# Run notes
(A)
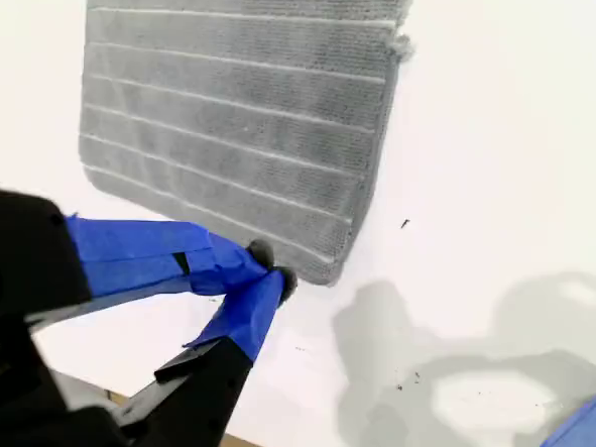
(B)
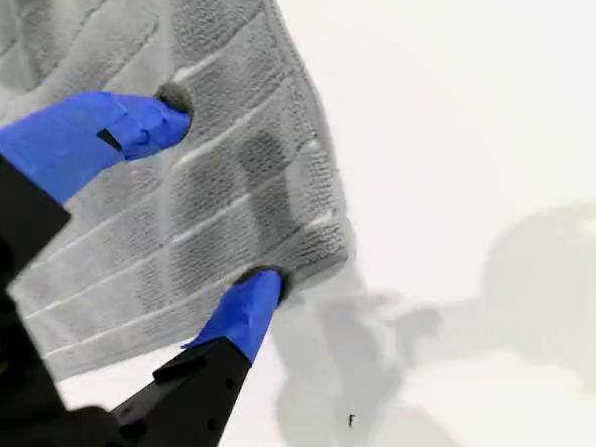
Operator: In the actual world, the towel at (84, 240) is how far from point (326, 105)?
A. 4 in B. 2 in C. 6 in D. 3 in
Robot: C
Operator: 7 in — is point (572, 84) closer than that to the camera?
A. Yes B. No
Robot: A
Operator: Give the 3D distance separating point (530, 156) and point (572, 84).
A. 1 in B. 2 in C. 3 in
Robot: A
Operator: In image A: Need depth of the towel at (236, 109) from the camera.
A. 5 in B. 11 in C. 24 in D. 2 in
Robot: B
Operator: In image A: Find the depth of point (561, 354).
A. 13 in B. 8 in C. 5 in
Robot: B
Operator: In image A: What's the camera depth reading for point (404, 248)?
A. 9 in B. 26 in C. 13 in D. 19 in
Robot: A
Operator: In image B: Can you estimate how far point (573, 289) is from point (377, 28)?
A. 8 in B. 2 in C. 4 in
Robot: C
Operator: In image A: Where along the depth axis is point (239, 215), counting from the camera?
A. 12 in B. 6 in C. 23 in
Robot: A
